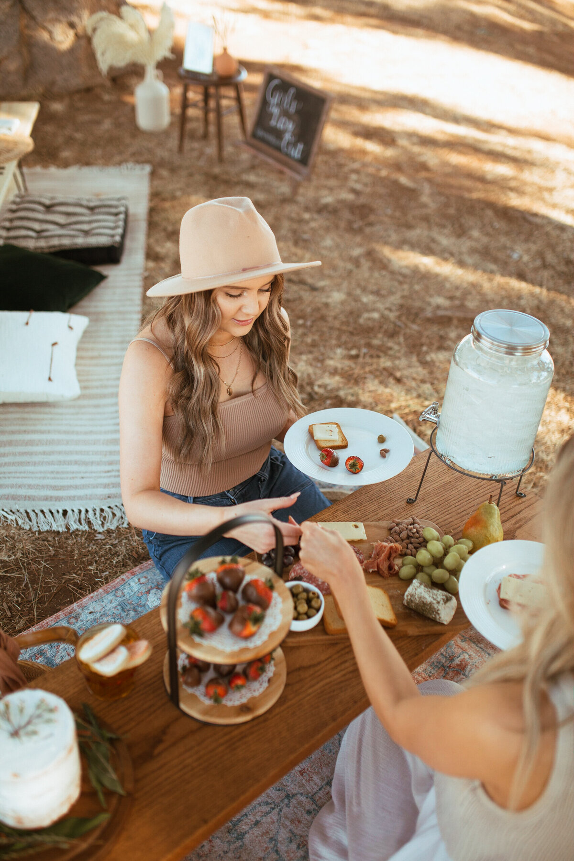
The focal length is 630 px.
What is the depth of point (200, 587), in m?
1.162
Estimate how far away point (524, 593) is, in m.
1.432
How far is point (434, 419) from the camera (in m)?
1.703
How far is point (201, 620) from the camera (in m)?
1.114
